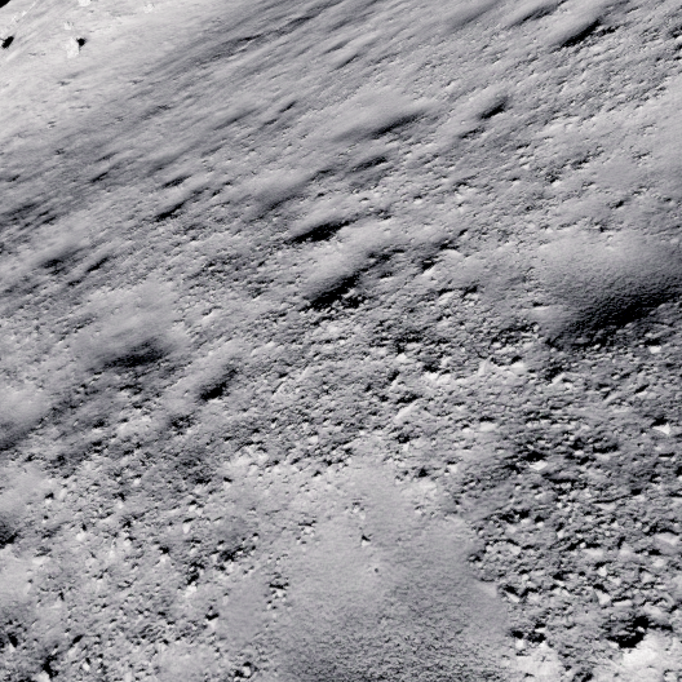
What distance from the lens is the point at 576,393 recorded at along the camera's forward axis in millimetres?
2341

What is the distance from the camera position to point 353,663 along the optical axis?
1.97 meters

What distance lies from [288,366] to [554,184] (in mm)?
2727

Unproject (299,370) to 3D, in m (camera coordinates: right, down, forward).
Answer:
(-0.34, 0.25, 3.38)

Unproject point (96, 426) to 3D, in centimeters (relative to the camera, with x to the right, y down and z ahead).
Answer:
(-233, 83, 397)

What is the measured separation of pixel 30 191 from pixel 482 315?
39.3ft

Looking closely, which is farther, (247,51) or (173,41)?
(173,41)

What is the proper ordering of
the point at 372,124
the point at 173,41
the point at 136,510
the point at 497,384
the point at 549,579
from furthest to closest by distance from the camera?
the point at 173,41 > the point at 372,124 > the point at 136,510 > the point at 497,384 > the point at 549,579

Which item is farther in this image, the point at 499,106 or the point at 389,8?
the point at 389,8

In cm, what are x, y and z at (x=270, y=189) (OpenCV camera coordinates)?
(-93, -202, 569)

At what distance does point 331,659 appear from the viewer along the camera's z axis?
6.64 feet

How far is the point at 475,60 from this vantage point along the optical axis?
5423mm

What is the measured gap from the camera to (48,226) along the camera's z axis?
335 inches

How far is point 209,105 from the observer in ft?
31.4

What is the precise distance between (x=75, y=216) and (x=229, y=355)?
6.51m

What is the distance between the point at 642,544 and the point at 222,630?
224 centimetres

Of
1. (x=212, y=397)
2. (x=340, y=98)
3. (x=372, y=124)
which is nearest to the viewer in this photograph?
(x=212, y=397)

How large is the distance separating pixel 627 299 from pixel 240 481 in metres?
2.86

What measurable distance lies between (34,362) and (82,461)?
2303 mm

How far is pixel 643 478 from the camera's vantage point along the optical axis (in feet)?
6.30

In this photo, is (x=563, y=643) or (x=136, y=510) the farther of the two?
(x=136, y=510)

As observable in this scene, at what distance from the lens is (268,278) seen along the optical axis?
14.4 ft

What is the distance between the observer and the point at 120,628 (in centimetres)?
257
